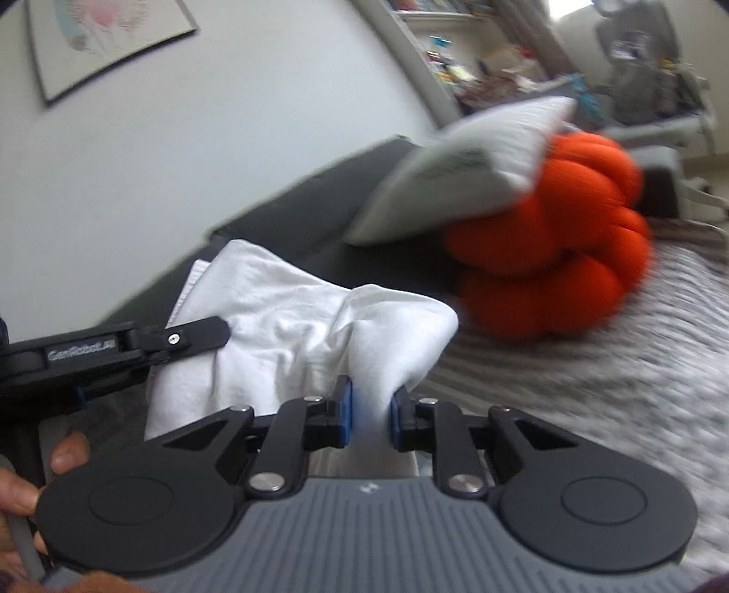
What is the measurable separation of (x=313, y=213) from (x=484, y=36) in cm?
177.9

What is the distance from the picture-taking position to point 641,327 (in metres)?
0.349

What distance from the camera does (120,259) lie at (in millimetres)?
639

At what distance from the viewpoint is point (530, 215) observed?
40.1 centimetres

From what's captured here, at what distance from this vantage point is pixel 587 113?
118.3cm

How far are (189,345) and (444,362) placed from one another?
0.458m

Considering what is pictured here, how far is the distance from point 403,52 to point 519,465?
1397 millimetres

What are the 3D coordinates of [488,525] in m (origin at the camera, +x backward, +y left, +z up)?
(-0.044, -0.020, -0.036)

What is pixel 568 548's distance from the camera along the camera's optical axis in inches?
1.35

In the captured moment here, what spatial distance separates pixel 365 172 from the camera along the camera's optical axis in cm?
74.1

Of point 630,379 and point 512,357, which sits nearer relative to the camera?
point 630,379

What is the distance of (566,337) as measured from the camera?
1.429 feet

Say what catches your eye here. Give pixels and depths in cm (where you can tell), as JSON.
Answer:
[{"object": "folded white garment", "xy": [292, 329]}, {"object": "orange pumpkin cushion", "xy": [561, 256], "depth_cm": 43.3}, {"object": "grey quilted cover", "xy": [638, 365], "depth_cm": 30.4}, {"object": "white pillow", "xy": [465, 174], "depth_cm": 39.5}]

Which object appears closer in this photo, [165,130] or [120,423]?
[120,423]

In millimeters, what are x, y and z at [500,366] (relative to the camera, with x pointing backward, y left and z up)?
(-478, -203, -96)

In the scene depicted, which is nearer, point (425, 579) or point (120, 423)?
point (425, 579)

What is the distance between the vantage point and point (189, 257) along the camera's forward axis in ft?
2.007

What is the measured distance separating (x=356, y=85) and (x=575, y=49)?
1.394 meters
